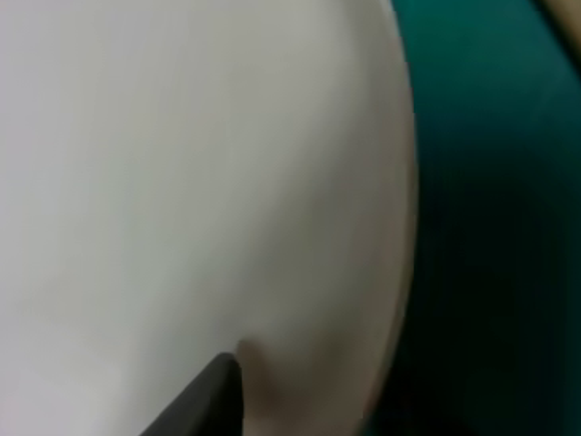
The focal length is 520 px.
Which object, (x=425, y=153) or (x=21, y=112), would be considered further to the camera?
(x=21, y=112)

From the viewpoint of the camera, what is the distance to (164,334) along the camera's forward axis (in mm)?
108

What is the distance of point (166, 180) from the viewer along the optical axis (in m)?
0.106

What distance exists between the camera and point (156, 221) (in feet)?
0.352

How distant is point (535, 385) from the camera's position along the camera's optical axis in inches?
3.37

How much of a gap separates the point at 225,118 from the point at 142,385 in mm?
59

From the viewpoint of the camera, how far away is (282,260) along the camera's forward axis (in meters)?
0.097

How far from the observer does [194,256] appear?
0.104 meters

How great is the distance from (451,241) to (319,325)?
2.8cm

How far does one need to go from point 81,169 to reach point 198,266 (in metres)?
0.035

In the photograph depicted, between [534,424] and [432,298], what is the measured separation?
26 mm

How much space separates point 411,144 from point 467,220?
1.6 centimetres

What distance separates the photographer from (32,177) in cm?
11.9

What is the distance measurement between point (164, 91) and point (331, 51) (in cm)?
3.6

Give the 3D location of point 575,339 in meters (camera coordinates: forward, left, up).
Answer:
(0.083, -0.046, -0.020)

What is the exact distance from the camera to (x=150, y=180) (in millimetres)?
107

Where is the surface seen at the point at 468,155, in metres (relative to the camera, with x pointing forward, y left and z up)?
(0.086, -0.030, 0.011)

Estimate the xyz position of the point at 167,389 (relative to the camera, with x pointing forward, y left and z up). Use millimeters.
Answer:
(108, 25, -35)

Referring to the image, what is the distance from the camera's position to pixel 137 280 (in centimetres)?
11.0

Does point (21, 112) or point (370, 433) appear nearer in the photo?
point (370, 433)
